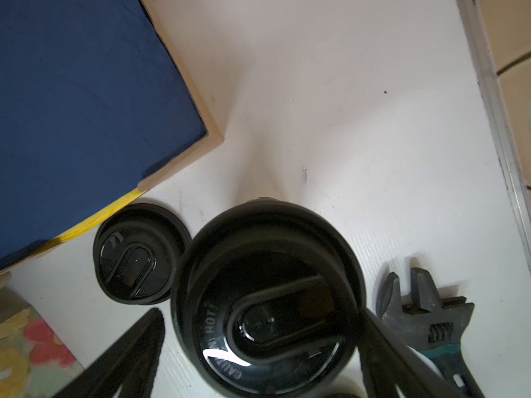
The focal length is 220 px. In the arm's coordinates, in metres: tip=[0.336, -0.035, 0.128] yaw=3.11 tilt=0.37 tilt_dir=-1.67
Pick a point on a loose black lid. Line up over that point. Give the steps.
Loose black lid: at (139, 254)
Where the gripper would land: (257, 320)
Offset right in the picture ~ -0.100 m
Offset up in the picture ~ -0.009 m, after correcting for the viewing angle (in raw pixels, the point is above the landing spot)
Picture right, in the arm's axes = (cos(yaw), sin(yaw)) = (cos(3.11), sin(3.11)) = (-1.000, 0.032)
Picture up, in the arm's axes = (-sin(yaw), cos(yaw)) = (-0.032, -1.000)
Move = offset right * picture right + offset up * picture up = -0.100 * (-1.000, 0.032) + (-0.009) * (-0.032, -1.000) = (0.100, 0.006) m
Goal = tip + move = (0.336, -0.035) + (0.100, 0.006) = (0.436, -0.029) m
Distance to move = sqrt(0.100**2 + 0.006**2) = 0.100 m
Lined up before moving (within 0.02 m)? 0.100 >= 0.02, so no
